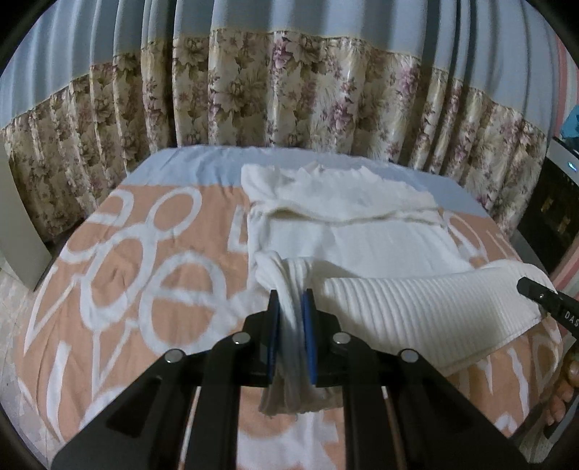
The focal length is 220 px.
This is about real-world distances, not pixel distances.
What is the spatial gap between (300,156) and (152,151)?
0.616 meters

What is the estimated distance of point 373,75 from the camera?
2.016 feet

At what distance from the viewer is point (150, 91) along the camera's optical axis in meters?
0.548

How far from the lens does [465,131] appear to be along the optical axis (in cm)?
60.4

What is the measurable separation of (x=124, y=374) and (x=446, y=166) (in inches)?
44.53

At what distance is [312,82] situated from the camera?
67.2 cm

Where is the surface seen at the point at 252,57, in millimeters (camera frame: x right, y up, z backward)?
(-135, 645, -598)

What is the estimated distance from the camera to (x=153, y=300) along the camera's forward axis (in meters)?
0.220

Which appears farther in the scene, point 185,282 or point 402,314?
point 185,282

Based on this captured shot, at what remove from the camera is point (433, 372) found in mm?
47

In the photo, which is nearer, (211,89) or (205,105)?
(211,89)

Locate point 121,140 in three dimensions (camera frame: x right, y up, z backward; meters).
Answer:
(-0.692, 0.400, -0.659)

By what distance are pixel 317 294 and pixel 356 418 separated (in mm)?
97

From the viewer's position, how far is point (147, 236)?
29.9 cm

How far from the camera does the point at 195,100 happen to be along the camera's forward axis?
0.672 m

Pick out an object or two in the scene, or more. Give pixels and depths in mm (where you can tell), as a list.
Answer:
- peach-and-white patterned blanket (144,253): 274 mm
- white ribbed knit garment (362,235): 340 mm
- white panel (18,231)

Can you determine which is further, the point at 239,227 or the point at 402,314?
the point at 239,227

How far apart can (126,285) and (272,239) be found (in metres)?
0.215
